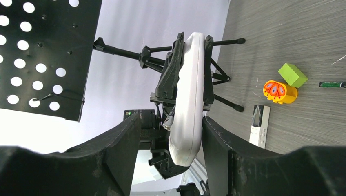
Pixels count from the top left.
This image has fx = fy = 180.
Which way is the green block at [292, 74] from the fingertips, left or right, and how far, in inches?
9.5 to the right
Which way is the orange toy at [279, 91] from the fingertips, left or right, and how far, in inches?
8.8 to the right
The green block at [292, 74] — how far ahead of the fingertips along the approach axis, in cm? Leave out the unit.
18.0
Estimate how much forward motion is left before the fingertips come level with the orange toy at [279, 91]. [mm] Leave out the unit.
163
